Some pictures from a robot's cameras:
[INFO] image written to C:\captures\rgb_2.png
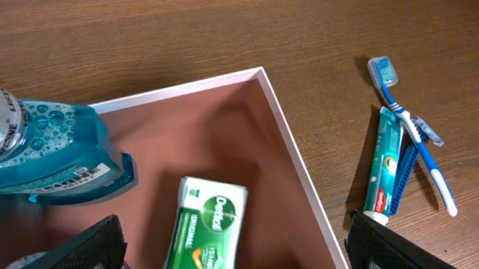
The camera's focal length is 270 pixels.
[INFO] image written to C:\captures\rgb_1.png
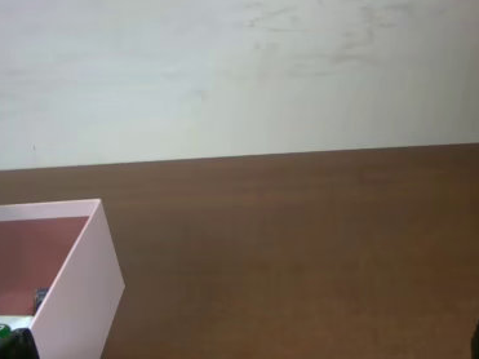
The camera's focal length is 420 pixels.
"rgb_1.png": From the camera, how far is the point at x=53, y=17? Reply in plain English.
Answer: Seen from the camera, the point at x=53, y=17 lies at a depth of 22.0 inches.
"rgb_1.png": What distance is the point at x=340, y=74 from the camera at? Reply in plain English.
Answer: Measured from the camera, the point at x=340, y=74 is 23.0 inches away.
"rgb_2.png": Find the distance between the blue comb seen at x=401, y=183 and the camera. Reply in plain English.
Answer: The distance between the lens and the blue comb seen at x=401, y=183 is 11.1 inches.
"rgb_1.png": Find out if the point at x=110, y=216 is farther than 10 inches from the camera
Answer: yes
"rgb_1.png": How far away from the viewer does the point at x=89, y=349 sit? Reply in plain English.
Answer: The distance between the camera and the point at x=89, y=349 comes out to 11.4 inches.
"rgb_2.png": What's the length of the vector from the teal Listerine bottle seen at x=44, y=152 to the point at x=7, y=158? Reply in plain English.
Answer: In the real scene, the teal Listerine bottle seen at x=44, y=152 and the point at x=7, y=158 are separated by 0.5 inches, point to point.
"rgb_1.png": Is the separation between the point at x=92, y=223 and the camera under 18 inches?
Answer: yes
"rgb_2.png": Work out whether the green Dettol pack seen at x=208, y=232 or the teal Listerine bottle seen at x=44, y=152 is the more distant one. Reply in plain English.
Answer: Comparing the teal Listerine bottle seen at x=44, y=152 and the green Dettol pack seen at x=208, y=232, the more distant object is the green Dettol pack.
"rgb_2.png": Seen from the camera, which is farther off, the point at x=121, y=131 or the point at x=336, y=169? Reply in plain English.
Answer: Of the two, the point at x=121, y=131 and the point at x=336, y=169, the farther is the point at x=336, y=169.
